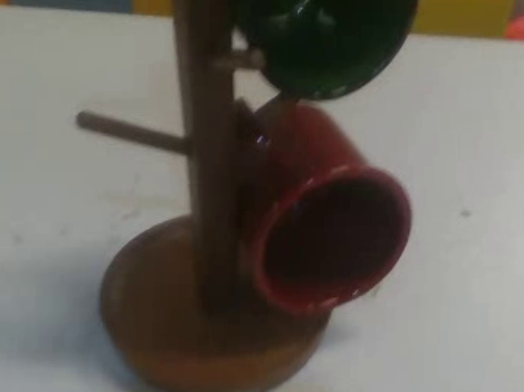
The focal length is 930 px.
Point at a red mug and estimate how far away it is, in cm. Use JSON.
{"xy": [327, 219], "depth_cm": 58.2}
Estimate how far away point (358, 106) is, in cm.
75.2
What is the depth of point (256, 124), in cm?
49.6
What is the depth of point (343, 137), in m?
0.519
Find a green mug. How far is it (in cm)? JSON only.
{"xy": [327, 5], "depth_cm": 48.6}
